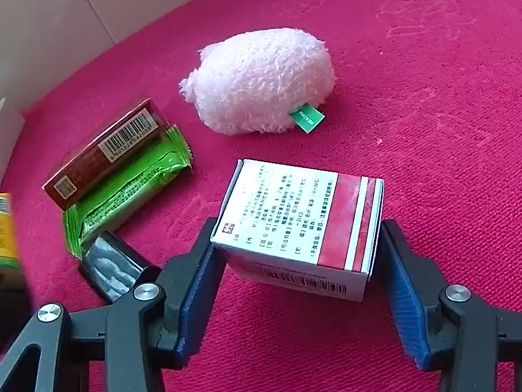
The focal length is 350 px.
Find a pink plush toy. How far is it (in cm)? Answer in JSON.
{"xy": [263, 83], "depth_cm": 15.6}
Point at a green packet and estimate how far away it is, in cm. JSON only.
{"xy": [126, 193], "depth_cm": 17.3}
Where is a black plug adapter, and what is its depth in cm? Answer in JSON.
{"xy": [115, 266], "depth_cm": 12.9}
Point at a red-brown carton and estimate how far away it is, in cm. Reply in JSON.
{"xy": [105, 152], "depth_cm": 17.5}
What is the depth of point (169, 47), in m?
0.299
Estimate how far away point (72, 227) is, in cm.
16.6
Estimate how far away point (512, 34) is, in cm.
17.7
